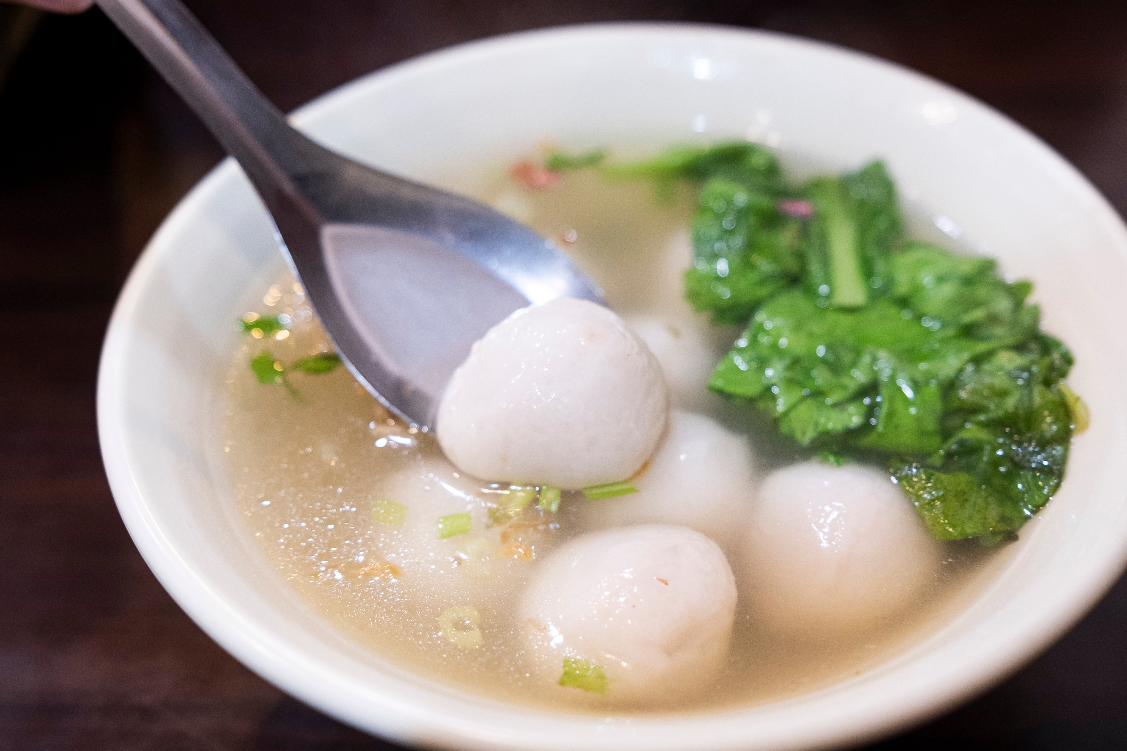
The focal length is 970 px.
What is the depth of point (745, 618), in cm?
14.6
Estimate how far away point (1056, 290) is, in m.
0.17
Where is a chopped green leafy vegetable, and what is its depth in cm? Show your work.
Location: (876, 339)
Edges: (659, 156), (1055, 491)
Apparent span = sqrt((1055 - 659)**2 + (491 - 156)**2) = 519 px
True span ~ 9.1 cm
Depth = focal length * true span / apparent span = 970 * 9.1 / 519 = 17.0 cm
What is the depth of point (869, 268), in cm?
18.8
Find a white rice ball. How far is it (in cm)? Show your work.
Location: (553, 400)
Edges: (436, 425), (662, 380)
Apparent span = sqrt((662 - 436)**2 + (425 - 380)**2) = 230 px
True span ~ 3.5 cm
Depth = focal length * true span / apparent span = 970 * 3.5 / 230 = 14.8 cm
